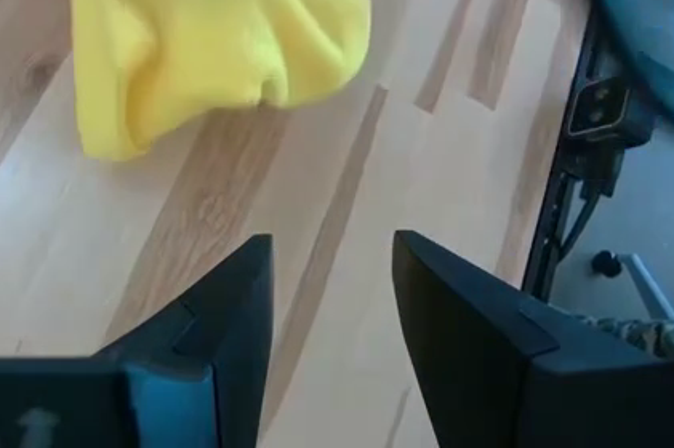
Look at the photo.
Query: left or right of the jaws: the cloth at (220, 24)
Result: left
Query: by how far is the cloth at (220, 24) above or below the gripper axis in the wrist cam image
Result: 4 cm up
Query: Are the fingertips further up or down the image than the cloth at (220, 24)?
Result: down
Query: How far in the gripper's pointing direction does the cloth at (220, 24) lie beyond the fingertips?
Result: 12 cm
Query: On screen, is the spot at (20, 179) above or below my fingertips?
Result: above
